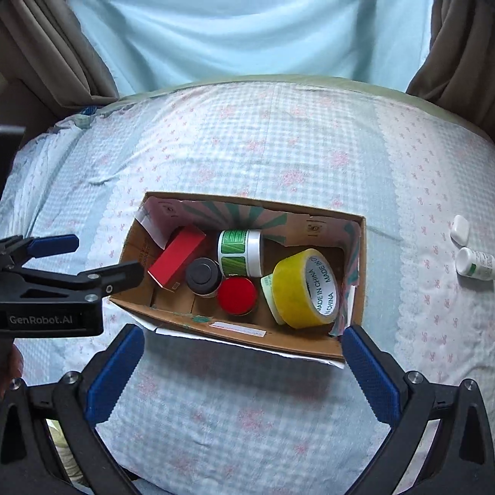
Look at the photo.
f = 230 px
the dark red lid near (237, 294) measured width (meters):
0.05
